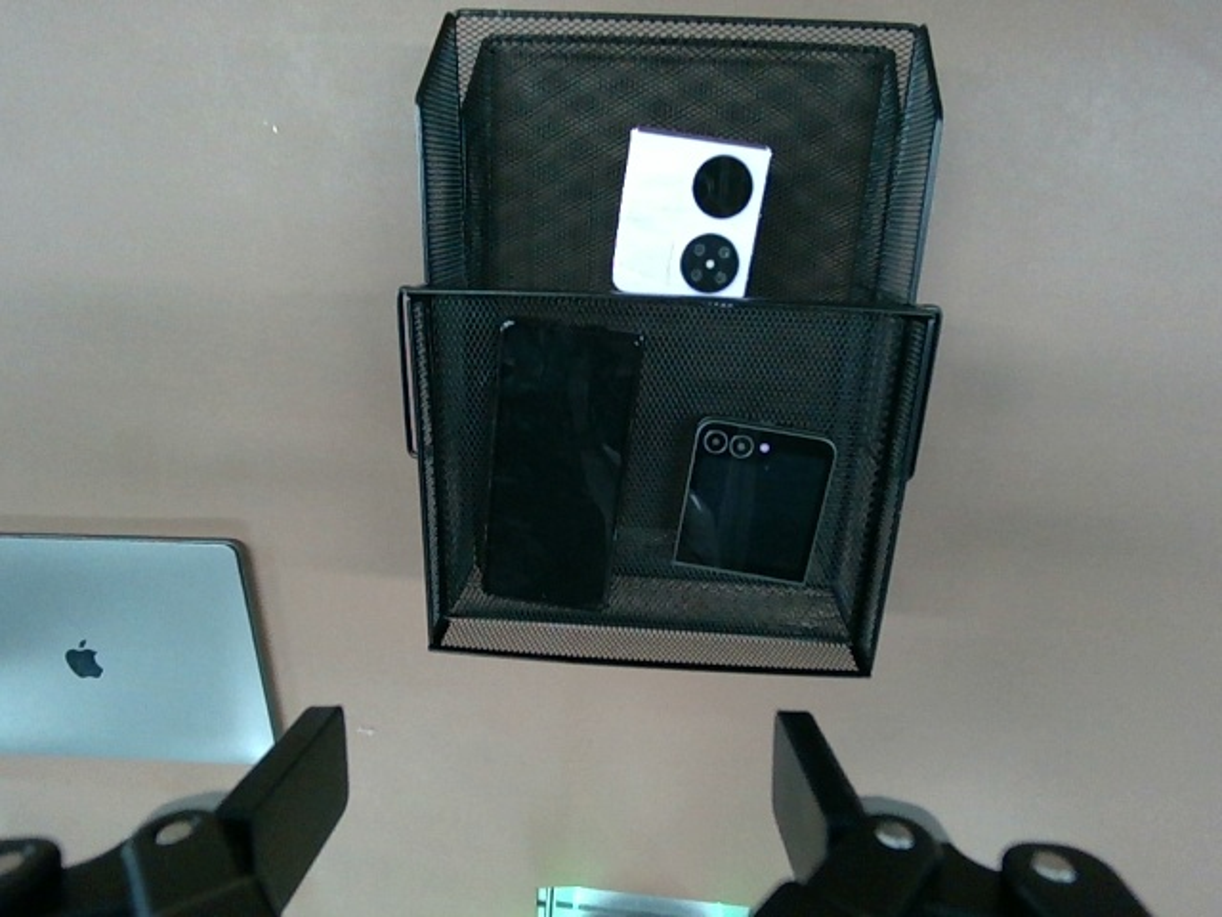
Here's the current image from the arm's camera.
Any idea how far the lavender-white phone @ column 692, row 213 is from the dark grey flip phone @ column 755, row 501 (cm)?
About 15.7 centimetres
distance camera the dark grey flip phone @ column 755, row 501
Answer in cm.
About 38.3 centimetres
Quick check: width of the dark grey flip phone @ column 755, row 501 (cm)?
About 6.9 centimetres
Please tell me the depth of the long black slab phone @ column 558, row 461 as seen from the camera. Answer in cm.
About 38.3 centimetres
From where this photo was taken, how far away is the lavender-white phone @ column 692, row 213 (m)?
About 0.393 metres
